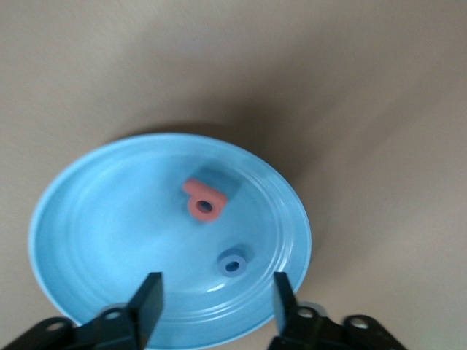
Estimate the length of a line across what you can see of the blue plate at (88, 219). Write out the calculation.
True size ≈ 19.3 cm
Edge pixels: (28, 241), (311, 241)
Size in the image = 311 − 28 = 283 px
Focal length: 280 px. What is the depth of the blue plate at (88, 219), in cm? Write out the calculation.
Distance from the camera = focal length × true size ÷ size in the image = 280 × 19.3 ÷ 283 = 19.1 cm
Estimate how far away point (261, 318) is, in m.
0.241
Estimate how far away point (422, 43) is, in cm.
18.2
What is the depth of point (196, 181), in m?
0.196
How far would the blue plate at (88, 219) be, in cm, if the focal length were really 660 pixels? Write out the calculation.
Distance from the camera = focal length × true size ÷ size in the image = 660 × 19.3 ÷ 283 = 45.0 cm
